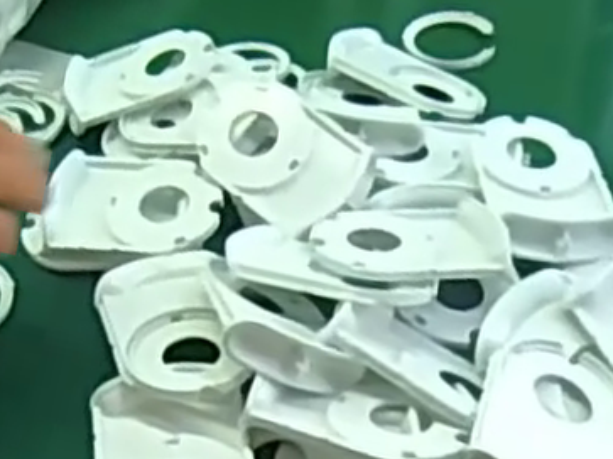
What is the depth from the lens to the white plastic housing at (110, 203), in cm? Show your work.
Edges: (31, 218), (212, 235)
Actual size parallel to the image plane ~ 8.5 cm
Size in pixels = sqrt((212 - 31)**2 + (235 - 218)**2) = 182 px
Focal length ~ 1140 px
Distance = focal length * actual size / size in pixels = 1140 * 8.5 / 182 = 53.2 cm
